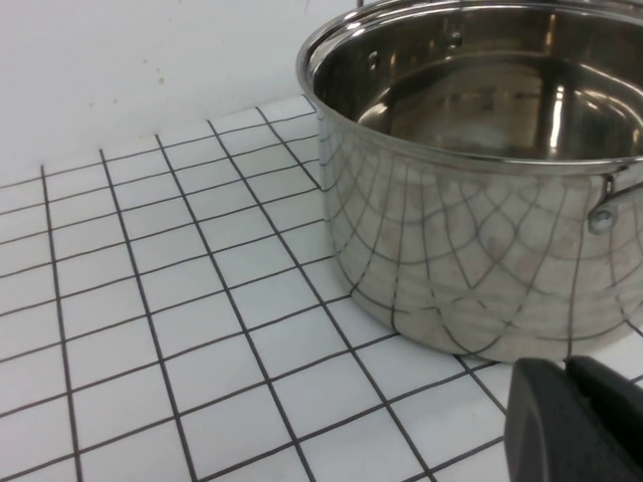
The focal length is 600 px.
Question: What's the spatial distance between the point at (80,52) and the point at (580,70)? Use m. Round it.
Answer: 0.37 metres.

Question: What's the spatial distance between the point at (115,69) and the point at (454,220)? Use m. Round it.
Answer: 0.35 metres.

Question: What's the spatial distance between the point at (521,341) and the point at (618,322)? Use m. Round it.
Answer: 0.05 metres.

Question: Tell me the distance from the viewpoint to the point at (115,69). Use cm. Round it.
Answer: 50 centimetres.

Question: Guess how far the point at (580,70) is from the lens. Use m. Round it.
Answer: 0.39 metres.

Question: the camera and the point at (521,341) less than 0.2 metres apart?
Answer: No.

